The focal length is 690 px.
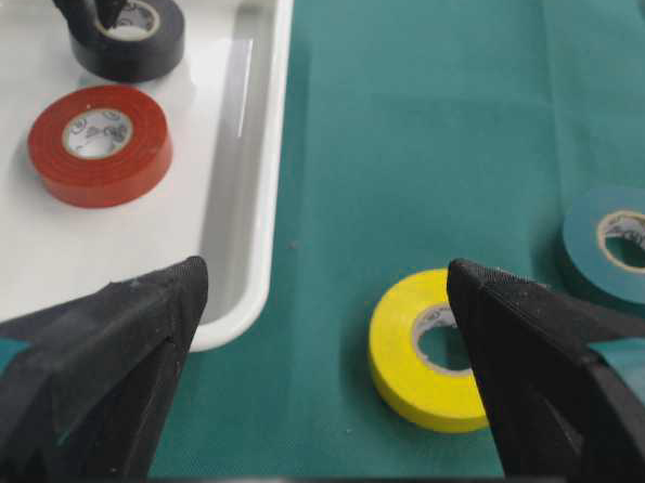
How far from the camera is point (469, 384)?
0.979 feet

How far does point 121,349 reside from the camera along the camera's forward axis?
0.366ft

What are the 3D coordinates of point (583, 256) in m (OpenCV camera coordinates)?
(0.128, 0.007, 0.339)

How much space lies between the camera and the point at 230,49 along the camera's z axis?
0.44m

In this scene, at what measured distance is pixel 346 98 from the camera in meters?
0.42

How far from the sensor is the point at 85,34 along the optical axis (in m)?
0.40

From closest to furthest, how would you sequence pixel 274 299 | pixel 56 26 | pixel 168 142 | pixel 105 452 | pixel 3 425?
pixel 3 425 → pixel 105 452 → pixel 274 299 → pixel 168 142 → pixel 56 26

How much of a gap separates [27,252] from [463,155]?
243 millimetres

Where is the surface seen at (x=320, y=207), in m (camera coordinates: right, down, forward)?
(-0.001, -0.019, 0.375)

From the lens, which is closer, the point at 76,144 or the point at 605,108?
the point at 76,144

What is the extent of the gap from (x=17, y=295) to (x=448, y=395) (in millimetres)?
213

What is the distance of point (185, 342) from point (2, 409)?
0.06 m

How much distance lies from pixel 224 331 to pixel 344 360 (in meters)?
0.07

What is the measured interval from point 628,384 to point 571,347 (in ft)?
0.04

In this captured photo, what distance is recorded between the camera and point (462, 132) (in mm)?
408

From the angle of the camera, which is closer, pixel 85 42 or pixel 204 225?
pixel 204 225

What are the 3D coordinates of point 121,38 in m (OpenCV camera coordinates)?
(-0.118, -0.119, 0.404)

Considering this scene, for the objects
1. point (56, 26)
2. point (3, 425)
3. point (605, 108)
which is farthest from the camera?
point (56, 26)

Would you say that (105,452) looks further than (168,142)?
No

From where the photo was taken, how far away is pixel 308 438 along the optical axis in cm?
30.4

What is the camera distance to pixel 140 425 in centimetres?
12.8

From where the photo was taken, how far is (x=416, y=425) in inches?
12.11

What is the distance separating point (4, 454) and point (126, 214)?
0.29 metres
